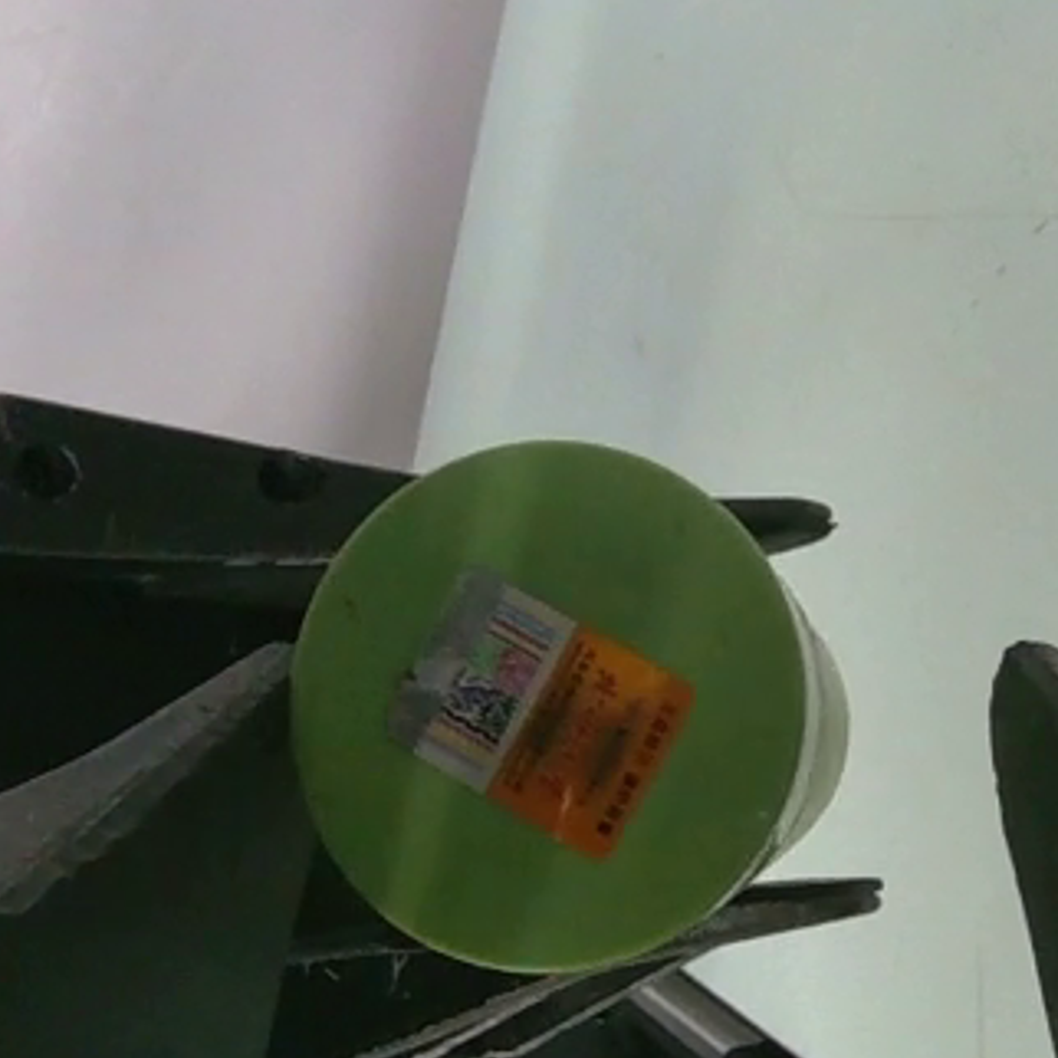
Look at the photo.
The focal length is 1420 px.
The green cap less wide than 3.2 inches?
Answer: yes
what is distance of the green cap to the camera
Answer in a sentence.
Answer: That's 4.8 inches.
